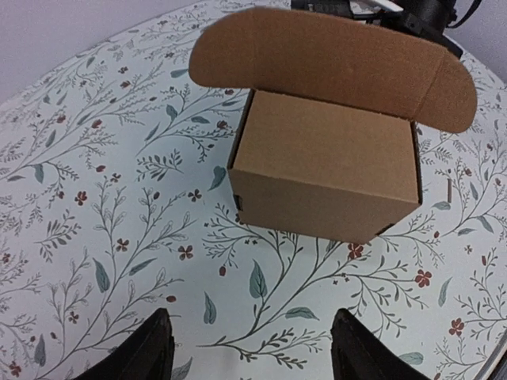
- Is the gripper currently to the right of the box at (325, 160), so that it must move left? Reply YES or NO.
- NO
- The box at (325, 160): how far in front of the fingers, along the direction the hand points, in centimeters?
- About 7.3 cm, forward only.
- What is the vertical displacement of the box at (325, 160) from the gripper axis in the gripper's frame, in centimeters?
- Approximately 4.0 cm up.
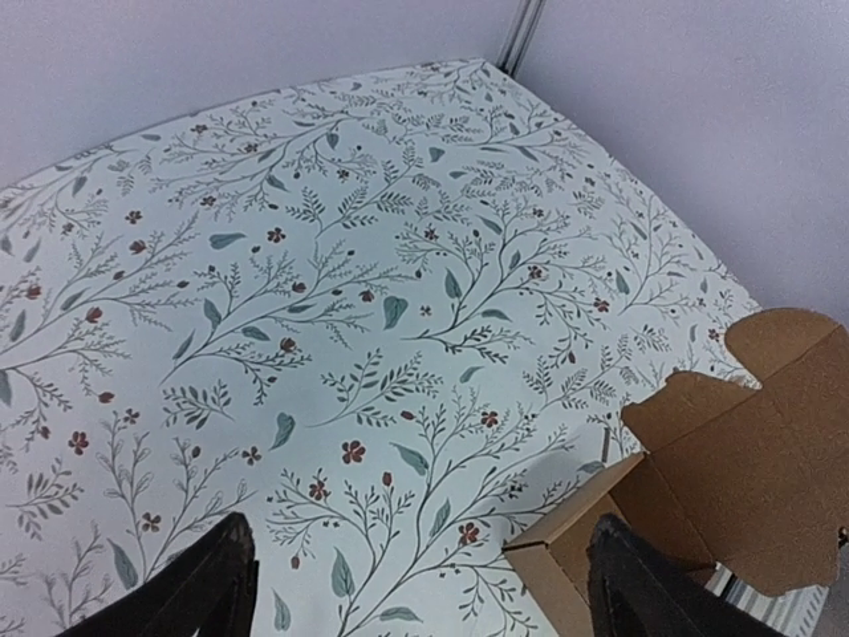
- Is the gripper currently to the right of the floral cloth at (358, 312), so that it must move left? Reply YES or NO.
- YES
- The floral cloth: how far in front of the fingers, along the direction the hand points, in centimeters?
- About 26.1 cm, forward only.
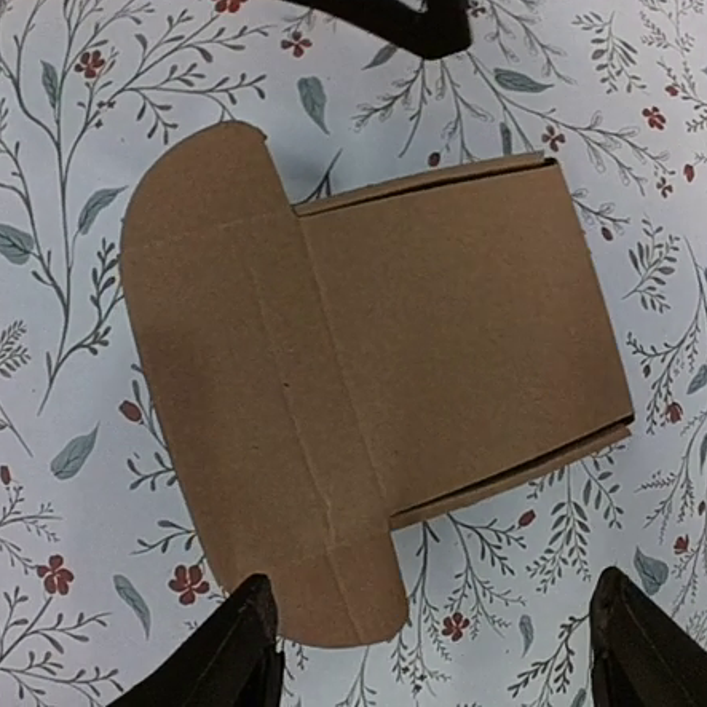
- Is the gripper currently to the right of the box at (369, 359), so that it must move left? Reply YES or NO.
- YES
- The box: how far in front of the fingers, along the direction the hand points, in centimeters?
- About 8.8 cm, forward only.
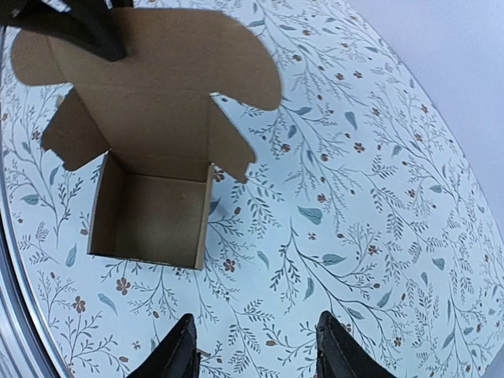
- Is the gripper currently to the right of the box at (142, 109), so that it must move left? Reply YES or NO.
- YES
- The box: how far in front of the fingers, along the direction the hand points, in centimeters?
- About 12.5 cm, forward only.
